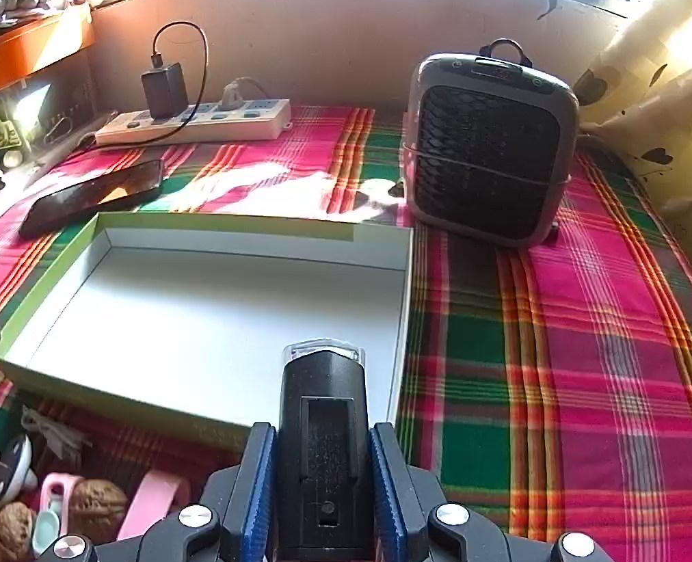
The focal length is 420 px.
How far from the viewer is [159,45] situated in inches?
21.23

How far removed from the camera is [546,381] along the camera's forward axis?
21.9cm

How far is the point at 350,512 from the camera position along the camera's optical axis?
0.301 feet

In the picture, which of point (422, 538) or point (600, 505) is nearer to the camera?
point (422, 538)

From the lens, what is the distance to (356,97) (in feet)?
1.791

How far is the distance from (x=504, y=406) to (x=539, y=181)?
0.478 feet

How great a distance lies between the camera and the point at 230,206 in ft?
1.132

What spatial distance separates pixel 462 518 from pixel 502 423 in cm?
14.3

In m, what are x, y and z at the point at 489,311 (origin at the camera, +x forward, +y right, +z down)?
(0.259, 0.092, 0.018)

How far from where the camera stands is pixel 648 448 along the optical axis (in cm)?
18.2

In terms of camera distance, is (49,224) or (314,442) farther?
(49,224)

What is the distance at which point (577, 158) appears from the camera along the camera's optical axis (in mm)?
453

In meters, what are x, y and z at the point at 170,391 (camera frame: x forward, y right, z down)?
(0.212, -0.096, 0.059)

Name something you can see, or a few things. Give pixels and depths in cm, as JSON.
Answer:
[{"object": "black block", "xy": [325, 452], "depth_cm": 10.0}, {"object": "plaid tablecloth", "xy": [595, 384], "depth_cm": 21.6}]

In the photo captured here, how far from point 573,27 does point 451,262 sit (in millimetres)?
390

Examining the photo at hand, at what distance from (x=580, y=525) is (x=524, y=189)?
20.5cm

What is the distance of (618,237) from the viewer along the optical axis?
0.331 m

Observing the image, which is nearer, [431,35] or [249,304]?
[249,304]
